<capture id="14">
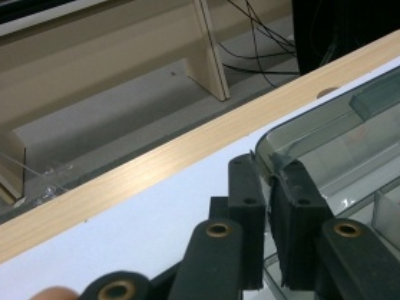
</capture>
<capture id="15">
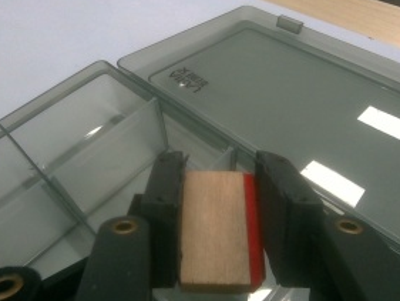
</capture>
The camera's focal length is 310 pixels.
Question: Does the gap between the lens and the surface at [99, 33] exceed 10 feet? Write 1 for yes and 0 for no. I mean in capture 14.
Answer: 0

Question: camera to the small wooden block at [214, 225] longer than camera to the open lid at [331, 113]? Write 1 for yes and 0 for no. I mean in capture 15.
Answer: 0

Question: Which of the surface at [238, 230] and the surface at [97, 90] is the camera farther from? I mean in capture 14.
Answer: The surface at [97, 90].

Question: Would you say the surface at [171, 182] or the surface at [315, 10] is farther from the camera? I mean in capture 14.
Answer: The surface at [315, 10].

